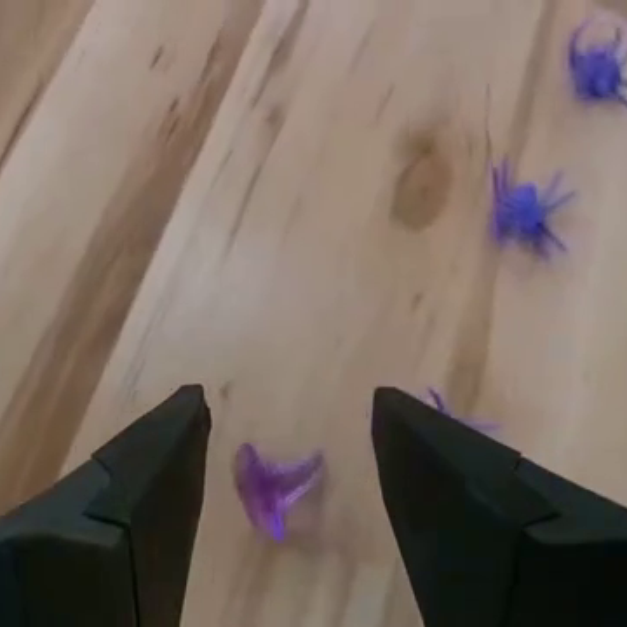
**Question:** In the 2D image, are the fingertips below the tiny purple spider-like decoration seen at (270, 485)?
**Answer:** No.

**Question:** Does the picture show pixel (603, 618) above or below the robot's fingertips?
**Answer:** Below.

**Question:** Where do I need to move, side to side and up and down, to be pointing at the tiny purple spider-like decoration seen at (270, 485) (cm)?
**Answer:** 0.4 cm left, then 3.3 cm down.

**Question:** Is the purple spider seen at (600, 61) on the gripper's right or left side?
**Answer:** Right.

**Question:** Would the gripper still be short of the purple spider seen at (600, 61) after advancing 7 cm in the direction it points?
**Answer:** Yes.

